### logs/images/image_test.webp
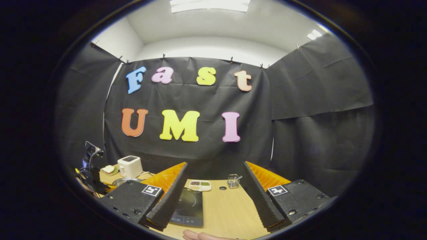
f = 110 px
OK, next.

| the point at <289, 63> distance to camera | 711 mm. |
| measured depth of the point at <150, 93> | 922 mm. |
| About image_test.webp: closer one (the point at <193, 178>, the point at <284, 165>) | The point at <284, 165>. |
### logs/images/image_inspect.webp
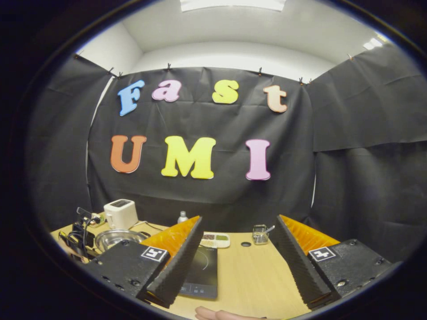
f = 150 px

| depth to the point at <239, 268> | 406 mm. |
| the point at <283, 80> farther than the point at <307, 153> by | 166 mm. |
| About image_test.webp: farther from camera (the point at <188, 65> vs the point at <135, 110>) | The point at <188, 65>. |
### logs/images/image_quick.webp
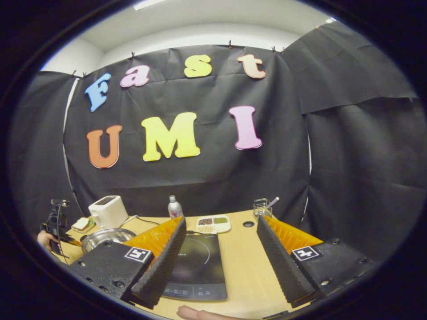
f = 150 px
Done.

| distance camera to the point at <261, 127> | 820 mm. |
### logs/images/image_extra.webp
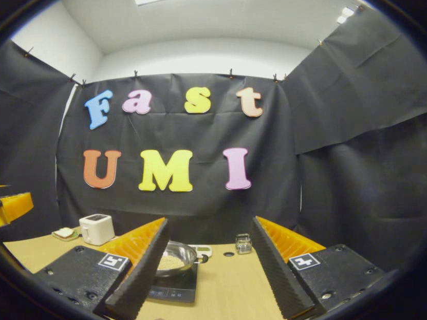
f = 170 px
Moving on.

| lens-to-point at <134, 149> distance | 1069 mm. |
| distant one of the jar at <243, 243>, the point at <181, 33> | The point at <181, 33>. |
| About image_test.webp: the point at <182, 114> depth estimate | 974 mm. |
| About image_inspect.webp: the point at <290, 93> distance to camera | 980 mm. |
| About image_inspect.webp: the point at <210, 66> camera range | 1094 mm. |
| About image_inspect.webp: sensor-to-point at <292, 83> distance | 1005 mm. |
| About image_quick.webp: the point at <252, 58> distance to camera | 831 mm. |
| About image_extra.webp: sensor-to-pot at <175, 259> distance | 529 mm. |
